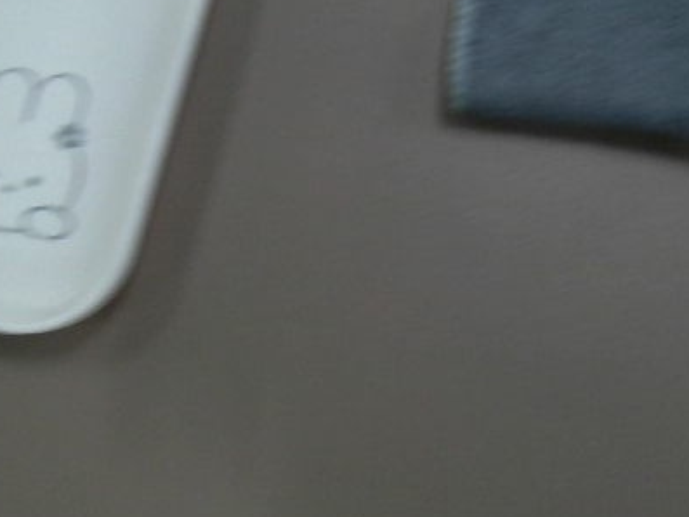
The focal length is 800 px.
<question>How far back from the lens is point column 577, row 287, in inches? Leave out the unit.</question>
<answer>10.1</answer>
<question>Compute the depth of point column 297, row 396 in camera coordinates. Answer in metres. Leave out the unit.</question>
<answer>0.259</answer>
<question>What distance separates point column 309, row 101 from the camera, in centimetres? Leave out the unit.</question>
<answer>28.3</answer>
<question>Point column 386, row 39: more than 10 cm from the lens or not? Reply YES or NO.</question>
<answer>YES</answer>
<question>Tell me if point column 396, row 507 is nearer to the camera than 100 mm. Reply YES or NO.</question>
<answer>NO</answer>
